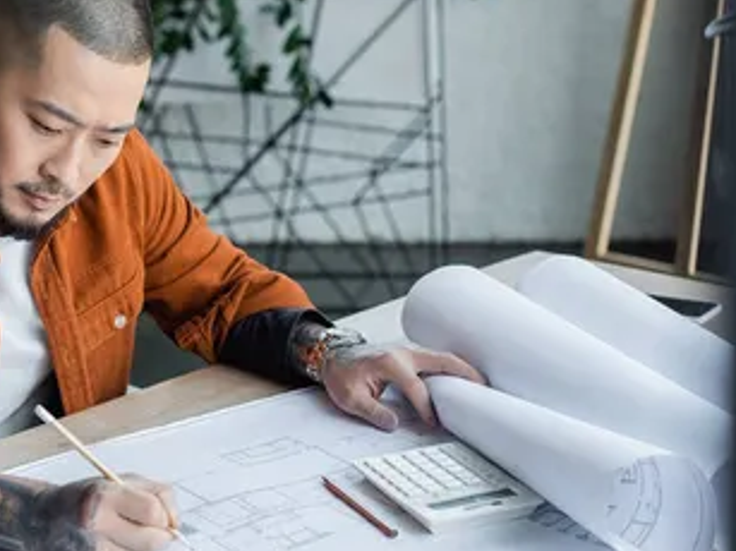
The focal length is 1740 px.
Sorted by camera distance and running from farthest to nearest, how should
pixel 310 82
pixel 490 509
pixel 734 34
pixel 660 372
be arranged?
1. pixel 310 82
2. pixel 660 372
3. pixel 490 509
4. pixel 734 34

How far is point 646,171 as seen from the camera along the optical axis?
14.1ft

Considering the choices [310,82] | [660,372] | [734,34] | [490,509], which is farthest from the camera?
[310,82]

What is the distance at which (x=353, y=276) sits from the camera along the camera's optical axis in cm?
419

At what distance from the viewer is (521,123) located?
4.34 metres

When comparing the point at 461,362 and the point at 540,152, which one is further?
the point at 540,152

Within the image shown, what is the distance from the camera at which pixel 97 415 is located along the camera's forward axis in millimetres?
1498

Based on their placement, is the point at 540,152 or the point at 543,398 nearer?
the point at 543,398

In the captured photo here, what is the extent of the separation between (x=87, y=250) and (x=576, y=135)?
277cm

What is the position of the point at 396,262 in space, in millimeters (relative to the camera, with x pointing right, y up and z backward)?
(71, 32, -4293)

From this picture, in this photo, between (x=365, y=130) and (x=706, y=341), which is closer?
(x=706, y=341)

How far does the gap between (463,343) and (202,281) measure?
368 millimetres

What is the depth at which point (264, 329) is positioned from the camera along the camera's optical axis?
5.40 ft

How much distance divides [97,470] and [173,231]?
1.56 ft

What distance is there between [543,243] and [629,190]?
10.3 inches

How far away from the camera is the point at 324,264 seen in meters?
4.30

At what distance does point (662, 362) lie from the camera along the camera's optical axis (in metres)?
1.49

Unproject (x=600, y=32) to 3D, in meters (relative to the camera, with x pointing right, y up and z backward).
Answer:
(0.57, 0.59, -4.27)

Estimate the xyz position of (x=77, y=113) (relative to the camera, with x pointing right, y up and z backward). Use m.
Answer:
(-0.25, 0.14, -1.48)

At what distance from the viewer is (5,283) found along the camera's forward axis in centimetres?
163

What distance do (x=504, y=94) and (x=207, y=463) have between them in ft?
10.0

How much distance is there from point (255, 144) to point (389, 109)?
1.32 ft

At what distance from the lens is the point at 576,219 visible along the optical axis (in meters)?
4.40
